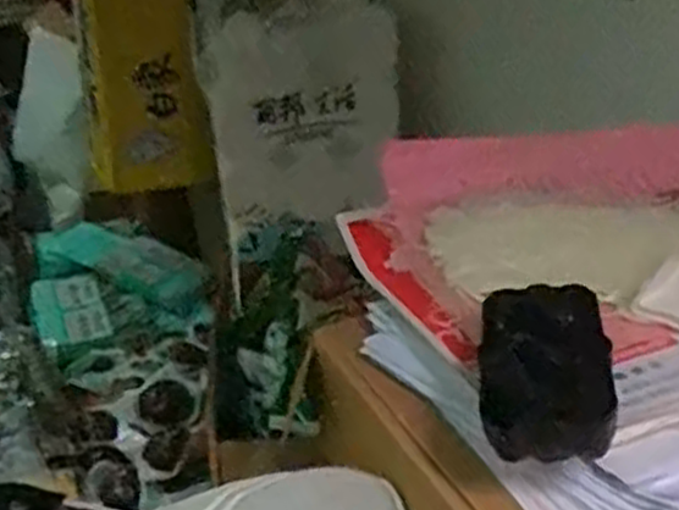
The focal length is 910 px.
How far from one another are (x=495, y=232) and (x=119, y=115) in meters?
0.753

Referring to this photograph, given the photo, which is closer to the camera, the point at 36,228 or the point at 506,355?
the point at 506,355

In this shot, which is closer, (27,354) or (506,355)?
(506,355)

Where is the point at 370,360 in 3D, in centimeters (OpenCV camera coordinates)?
(1.6, 5.6, 48.2)

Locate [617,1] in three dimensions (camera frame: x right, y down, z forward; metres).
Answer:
(0.328, -0.299, 1.068)

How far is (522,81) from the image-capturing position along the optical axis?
110.0 cm

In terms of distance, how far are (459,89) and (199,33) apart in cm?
31.4

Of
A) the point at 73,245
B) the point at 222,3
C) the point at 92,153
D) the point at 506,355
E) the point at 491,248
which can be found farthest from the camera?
the point at 73,245

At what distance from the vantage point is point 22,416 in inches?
40.55

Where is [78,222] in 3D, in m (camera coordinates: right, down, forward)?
(-0.405, -0.050, 1.417)

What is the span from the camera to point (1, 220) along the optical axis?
1.479 m

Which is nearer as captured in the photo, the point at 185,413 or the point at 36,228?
the point at 185,413

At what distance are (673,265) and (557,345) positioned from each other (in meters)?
0.116

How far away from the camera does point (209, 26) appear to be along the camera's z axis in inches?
39.84

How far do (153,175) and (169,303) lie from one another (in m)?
0.194

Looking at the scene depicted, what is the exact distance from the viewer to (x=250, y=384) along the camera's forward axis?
2.566ft

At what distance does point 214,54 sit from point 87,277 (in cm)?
50.0

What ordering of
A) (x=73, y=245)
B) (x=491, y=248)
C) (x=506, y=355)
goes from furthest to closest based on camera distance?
1. (x=73, y=245)
2. (x=491, y=248)
3. (x=506, y=355)

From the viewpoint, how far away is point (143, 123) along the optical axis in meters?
1.166

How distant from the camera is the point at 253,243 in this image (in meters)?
1.071

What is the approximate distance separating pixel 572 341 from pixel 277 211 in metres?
0.699

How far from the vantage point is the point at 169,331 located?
1.284 m

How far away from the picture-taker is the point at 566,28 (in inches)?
43.63
